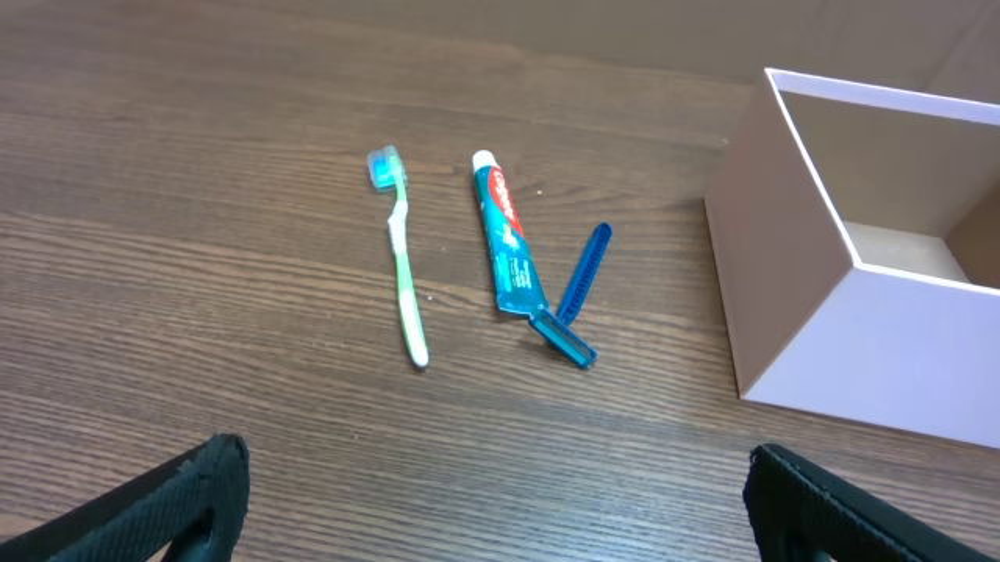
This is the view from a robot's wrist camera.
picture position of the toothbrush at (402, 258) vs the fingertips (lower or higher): Higher.
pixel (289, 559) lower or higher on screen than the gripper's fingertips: Lower.
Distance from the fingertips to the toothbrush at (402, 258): 9.0 inches.
